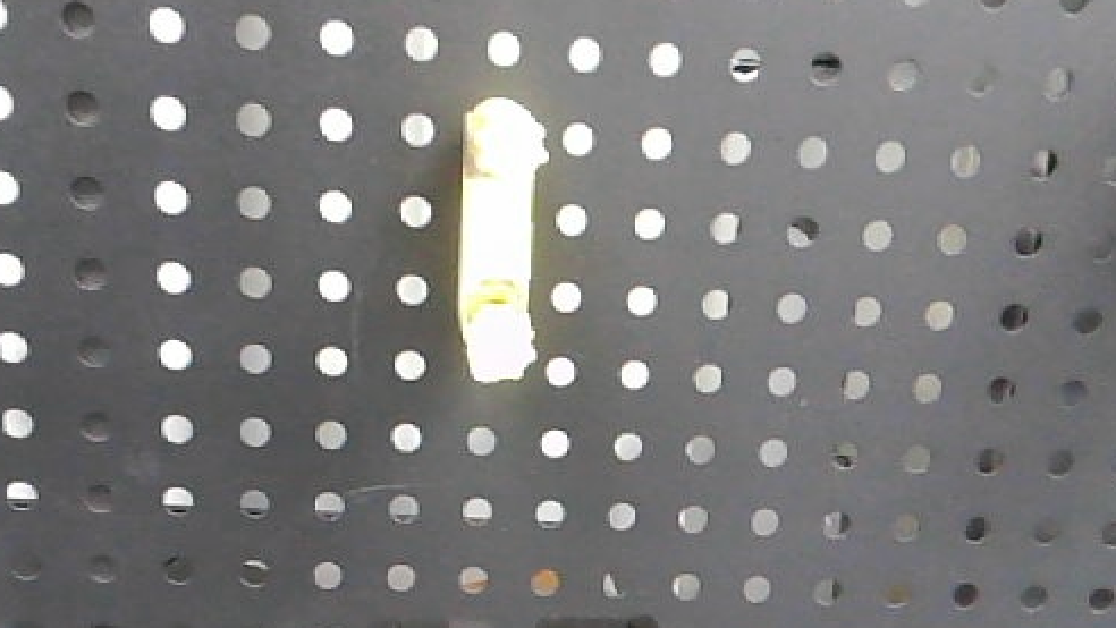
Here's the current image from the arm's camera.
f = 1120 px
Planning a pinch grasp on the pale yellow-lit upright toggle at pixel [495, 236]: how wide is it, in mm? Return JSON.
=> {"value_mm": 13}
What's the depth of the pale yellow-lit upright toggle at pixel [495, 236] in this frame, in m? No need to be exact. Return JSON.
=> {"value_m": 0.21}
